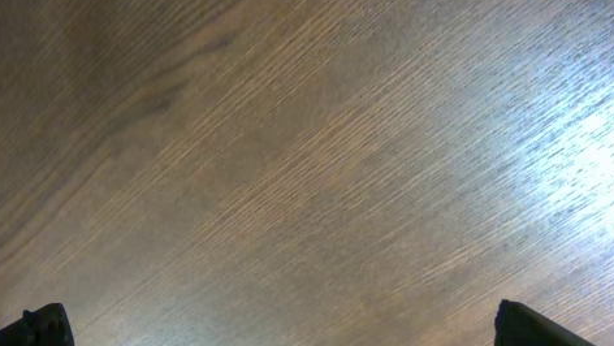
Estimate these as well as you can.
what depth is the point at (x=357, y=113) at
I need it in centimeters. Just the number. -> 23.5
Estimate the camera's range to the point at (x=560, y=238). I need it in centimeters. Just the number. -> 26.0
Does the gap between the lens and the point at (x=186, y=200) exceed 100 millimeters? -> Yes.
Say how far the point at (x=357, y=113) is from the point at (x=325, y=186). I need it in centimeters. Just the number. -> 4.7
